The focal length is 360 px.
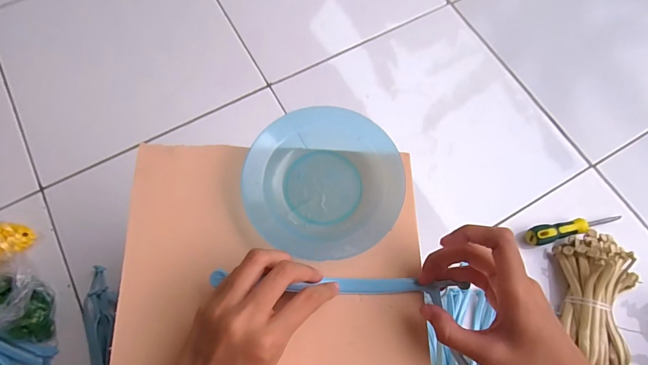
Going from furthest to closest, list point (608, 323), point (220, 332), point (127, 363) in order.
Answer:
point (608, 323) > point (127, 363) > point (220, 332)

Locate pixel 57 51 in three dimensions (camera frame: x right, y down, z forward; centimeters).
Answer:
(-54.1, -26.6, 72.4)

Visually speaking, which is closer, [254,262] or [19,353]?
[254,262]

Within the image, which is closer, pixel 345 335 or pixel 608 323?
pixel 345 335

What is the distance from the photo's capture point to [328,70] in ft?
9.28

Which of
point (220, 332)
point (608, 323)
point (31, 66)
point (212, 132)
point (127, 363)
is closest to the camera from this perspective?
point (220, 332)

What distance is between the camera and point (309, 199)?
31.0cm

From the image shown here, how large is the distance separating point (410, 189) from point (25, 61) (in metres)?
0.79

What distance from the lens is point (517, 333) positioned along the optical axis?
223 mm

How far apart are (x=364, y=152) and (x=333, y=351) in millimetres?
163

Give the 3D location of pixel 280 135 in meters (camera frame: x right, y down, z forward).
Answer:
(-0.038, -0.042, 0.314)

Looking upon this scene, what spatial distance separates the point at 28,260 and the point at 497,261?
0.58 m

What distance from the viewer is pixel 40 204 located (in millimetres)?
544

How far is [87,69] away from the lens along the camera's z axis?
2.516 feet

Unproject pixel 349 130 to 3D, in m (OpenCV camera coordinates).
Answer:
(0.022, -0.045, 0.313)

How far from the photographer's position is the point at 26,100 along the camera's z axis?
0.69m

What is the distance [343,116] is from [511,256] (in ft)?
0.56

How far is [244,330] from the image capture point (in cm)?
21.6

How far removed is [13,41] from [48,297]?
1.639ft

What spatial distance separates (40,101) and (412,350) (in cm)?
81.3

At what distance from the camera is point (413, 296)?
28.2 cm

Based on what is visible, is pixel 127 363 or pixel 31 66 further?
pixel 31 66

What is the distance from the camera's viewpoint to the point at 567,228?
53.0cm
